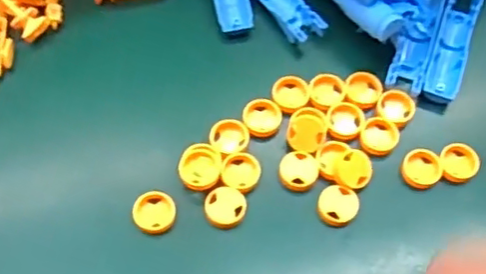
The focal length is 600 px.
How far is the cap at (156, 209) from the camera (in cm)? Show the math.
Edges: (131, 212), (176, 212)
Physical span: about 2.2 cm
Span in the image = 176 - 131 = 45 px
Distance from the camera = focal length * physical span / span in the image = 600 * 2.2 / 45 = 29.3 cm
